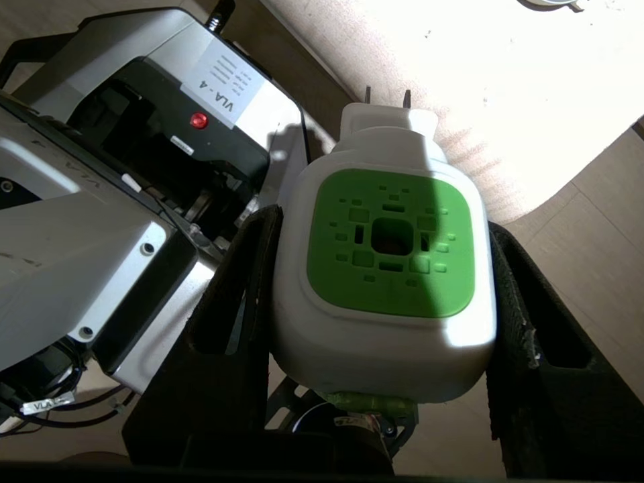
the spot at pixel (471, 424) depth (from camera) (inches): 48.1
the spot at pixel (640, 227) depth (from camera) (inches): 38.1
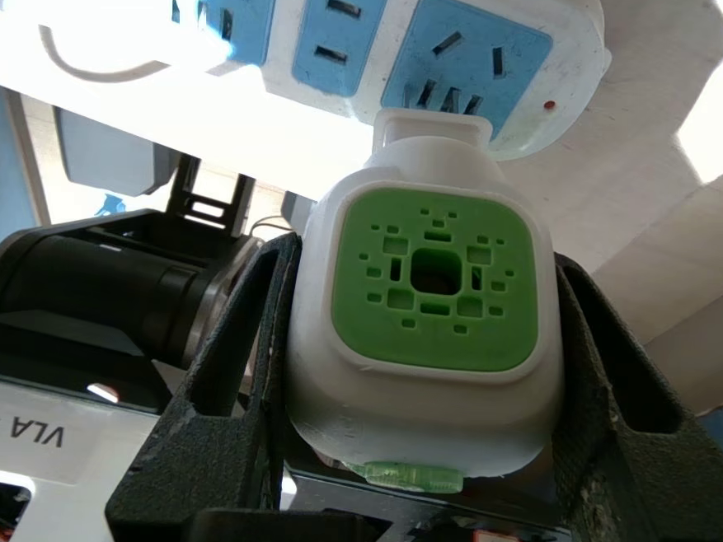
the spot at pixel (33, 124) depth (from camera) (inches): 48.8
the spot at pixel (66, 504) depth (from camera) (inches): 12.5
